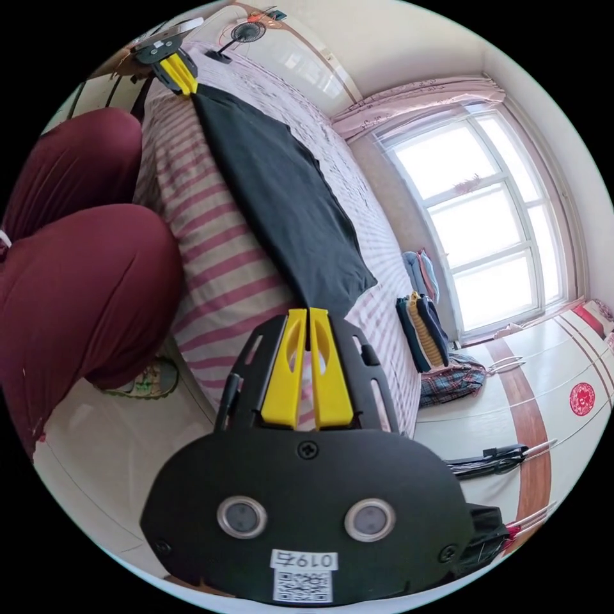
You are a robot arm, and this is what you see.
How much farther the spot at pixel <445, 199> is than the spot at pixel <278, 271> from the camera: 188 centimetres.
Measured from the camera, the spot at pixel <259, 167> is 31 centimetres away.
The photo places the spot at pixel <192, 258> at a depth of 27 centimetres.
